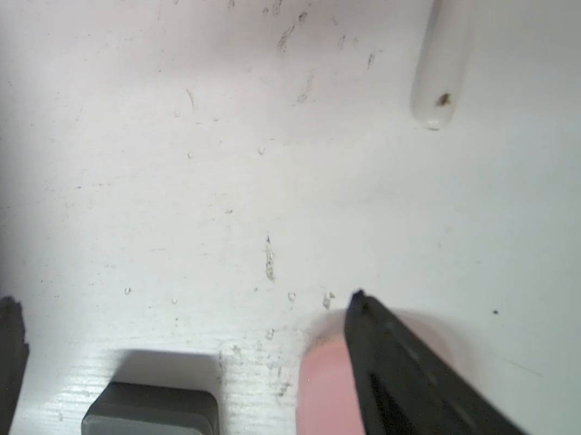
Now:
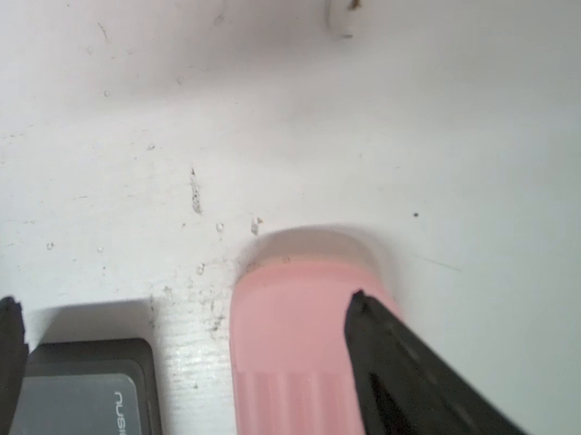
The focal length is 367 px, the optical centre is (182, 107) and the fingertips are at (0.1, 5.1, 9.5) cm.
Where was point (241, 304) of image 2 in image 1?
[309, 374]
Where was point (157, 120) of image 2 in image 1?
[237, 186]
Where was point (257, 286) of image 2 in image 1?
[326, 359]
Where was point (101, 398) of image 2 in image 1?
out of view
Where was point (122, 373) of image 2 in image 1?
[194, 428]
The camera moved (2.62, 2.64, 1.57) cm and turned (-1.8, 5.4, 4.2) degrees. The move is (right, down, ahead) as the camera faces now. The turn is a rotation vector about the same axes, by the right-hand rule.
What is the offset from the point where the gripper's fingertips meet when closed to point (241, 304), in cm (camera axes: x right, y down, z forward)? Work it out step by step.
In image 1: (309, 374)
Lens distortion: small
With the camera's turn undone = (309, 374) rotated by (1.8, -5.4, -4.2) degrees = (287, 341)
Shift in x = 287 - 241 = 46 px
Pixels from centre = 287 - 182 = 105 px
Depth = (focal length · move right - pixels from centre · move ahead) / shift = (367 · 2.62 - 105 · 1.57) / 46 = (961.54 - 164.85) / 46 = 796.69 / 46 = 17.3 cm
Right of the camera ≈ 2.8 cm
Down from the camera ≈ 8.7 cm
From the fingertips = (right, down, depth) - fingertips = (2.8, 8.7, 17.3) - (0.1, 5.1, 9.5) = (2.7, 3.6, 7.8) cm
Between the fingers? no
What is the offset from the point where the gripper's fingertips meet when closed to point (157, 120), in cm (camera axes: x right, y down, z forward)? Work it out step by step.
In image 1: (237, 186)
Lens distortion: small
With the camera's turn undone = (237, 186) rotated by (1.8, -5.4, -4.2) degrees = (207, 170)
Shift in x = 207 - 157 = 50 px
Pixels from centre = 207 - 182 = 25 px
Depth = (focal length · move right - pixels from centre · move ahead) / shift = (367 · 2.62 - 25 · 1.57) / 50 = (961.54 - 39.25) / 50 = 922.29 / 50 = 18.4 cm
Right of the camera = (x - centre x) · depth / focal length = (157 - 182) · 18.4 / 367 = -1.3 cm
Down from the camera = (y - centre y) · depth / focal length = (120 - 107) · 18.4 / 367 = 0.7 cm
From the fingertips = (right, down, depth) - fingertips = (-1.3, 0.7, 18.4) - (0.1, 5.1, 9.5) = (-1.4, -4.4, 8.9) cm
Between the fingers? no
